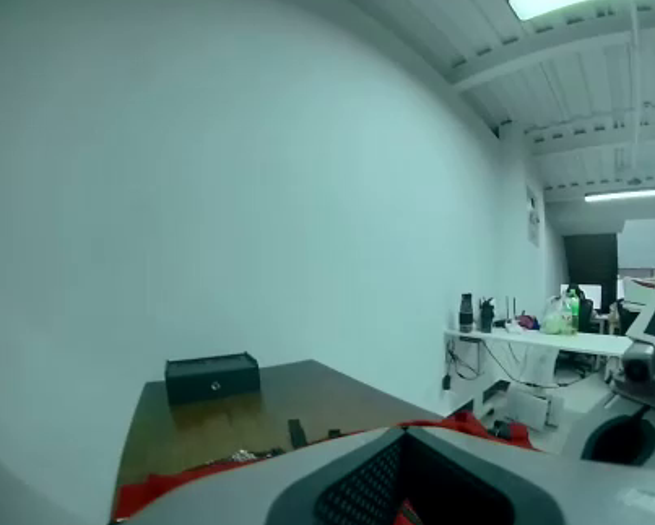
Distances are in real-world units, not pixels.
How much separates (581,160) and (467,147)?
2343 millimetres

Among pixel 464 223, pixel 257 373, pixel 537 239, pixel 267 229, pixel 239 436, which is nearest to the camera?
pixel 239 436

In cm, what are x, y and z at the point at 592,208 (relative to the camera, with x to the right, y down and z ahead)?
(461.9, -129.7, 289.3)

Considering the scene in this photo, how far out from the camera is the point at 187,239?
0.798m

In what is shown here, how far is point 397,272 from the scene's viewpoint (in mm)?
1237

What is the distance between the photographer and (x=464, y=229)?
63.63 inches

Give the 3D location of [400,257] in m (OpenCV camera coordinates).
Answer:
(0.378, -0.033, 1.257)

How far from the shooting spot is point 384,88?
51.20 inches

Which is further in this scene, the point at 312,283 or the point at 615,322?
the point at 615,322

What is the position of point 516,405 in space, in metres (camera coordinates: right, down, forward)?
(1.356, 1.029, 1.244)

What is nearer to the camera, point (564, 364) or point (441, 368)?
point (441, 368)

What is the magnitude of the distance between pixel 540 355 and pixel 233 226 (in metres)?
2.117

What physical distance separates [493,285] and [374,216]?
1.428 metres

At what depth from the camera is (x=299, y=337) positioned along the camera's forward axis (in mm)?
945

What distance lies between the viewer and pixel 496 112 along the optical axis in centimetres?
205.4

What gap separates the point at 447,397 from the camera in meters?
1.336

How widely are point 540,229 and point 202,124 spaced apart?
3148mm

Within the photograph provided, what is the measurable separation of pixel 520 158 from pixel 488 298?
60.32 inches

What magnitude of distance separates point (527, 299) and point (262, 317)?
2.307 metres

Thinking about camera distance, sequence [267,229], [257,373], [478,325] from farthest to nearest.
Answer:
1. [478,325]
2. [267,229]
3. [257,373]

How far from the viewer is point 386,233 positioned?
4.001ft

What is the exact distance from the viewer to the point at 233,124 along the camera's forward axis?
89.0 centimetres

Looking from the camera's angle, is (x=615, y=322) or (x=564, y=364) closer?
(x=615, y=322)
